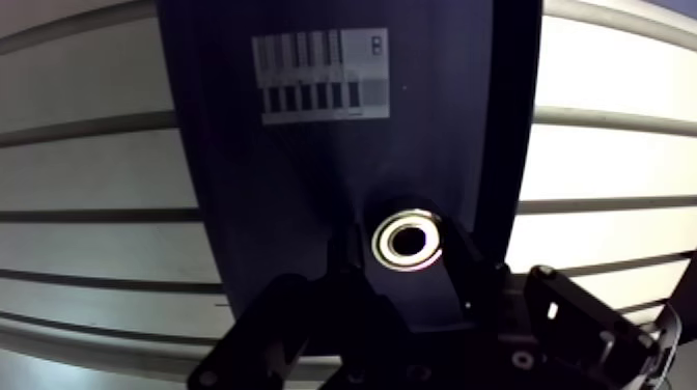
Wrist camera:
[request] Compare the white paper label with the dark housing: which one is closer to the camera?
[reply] white paper label
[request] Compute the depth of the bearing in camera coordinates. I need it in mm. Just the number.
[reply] 179
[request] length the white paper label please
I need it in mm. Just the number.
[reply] 51
